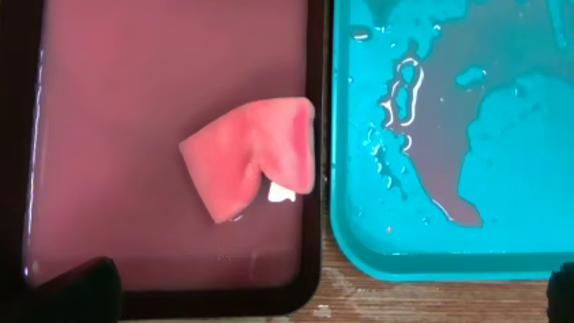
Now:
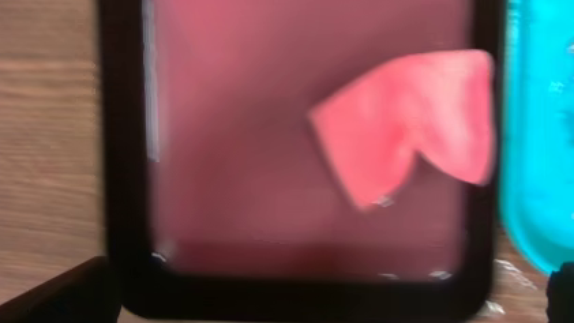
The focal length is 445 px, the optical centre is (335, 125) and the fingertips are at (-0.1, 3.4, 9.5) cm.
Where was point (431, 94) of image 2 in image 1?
[271, 128]
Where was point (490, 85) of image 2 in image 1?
[311, 122]
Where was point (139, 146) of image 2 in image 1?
[24, 174]
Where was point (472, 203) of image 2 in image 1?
[304, 217]
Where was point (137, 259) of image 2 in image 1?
[6, 278]
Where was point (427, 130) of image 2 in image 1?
[267, 154]
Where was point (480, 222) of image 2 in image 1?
[310, 232]
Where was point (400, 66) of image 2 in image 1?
[249, 108]
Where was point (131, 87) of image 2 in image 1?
[22, 121]
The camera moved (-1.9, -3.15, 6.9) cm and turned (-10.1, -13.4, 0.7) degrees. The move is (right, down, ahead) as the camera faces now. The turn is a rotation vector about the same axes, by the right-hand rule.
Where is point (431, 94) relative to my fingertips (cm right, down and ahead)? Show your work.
Same point in image 1: (271, 128)
Lens distortion: small
With the camera's turn undone = (271, 128) rotated by (10.1, 13.4, -0.7) degrees = (375, 49)
Parallax in x = 375 - 431 = -56 px
Pixels from centre = 375 - 335 = 40 px
Depth = (focal length * move right - pixels from centre * move ahead) / parallax = (445 * (-1.9) - 40 * 6.9) / (-56) = (-845.5 - 276) / (-56) = -1121.5 / (-56) = 20.0 cm
Right of the camera = (x - centre x) * depth / focal length = (431 - 335) * 20.0 / 445 = 4.3 cm
Down from the camera = (y - centre y) * depth / focal length = (94 - 125) * 20.0 / 445 = -1.4 cm
From the fingertips = (right, down, depth) - fingertips = (4.3, -1.4, 20.0) - (-0.1, 3.4, 9.5) = (4.4, -4.8, 10.5) cm
Is that point where the fingertips would close? no
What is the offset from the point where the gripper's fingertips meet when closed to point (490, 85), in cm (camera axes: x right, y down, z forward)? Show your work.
Same point in image 1: (311, 122)
Lens distortion: small
With the camera's turn undone = (311, 122) rotated by (10.1, 13.4, -0.7) degrees = (416, 41)
Parallax in x = 416 - 490 = -74 px
Pixels from centre = 416 - 335 = 81 px
Depth = (focal length * move right - pixels from centre * move ahead) / parallax = (445 * (-1.9) - 81 * 6.9) / (-74) = (-845.5 - 558.9) / (-74) = -1404.4 / (-74) = 19.0 cm
Right of the camera = (x - centre x) * depth / focal length = (490 - 335) * 19.0 / 445 = 6.6 cm
Down from the camera = (y - centre y) * depth / focal length = (85 - 125) * 19.0 / 445 = -1.7 cm
From the fingertips = (right, down, depth) - fingertips = (6.6, -1.7, 19.0) - (-0.1, 3.4, 9.5) = (6.7, -5.1, 9.5) cm
Is that point where the fingertips would close? no
